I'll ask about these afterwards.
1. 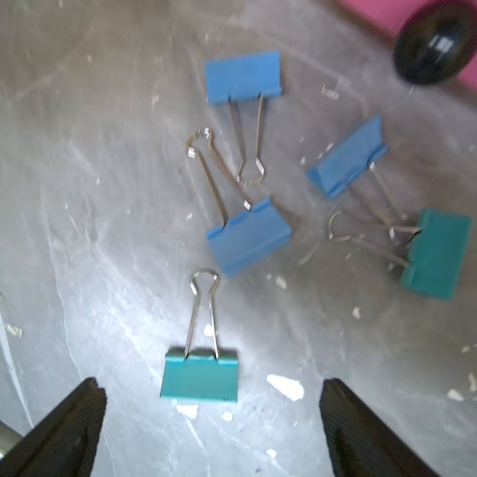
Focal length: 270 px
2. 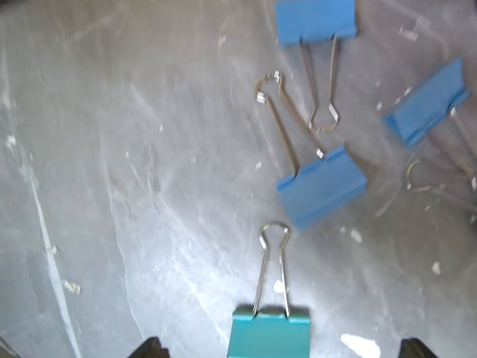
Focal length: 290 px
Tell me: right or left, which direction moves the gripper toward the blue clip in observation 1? Right
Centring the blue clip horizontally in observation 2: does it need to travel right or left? Left
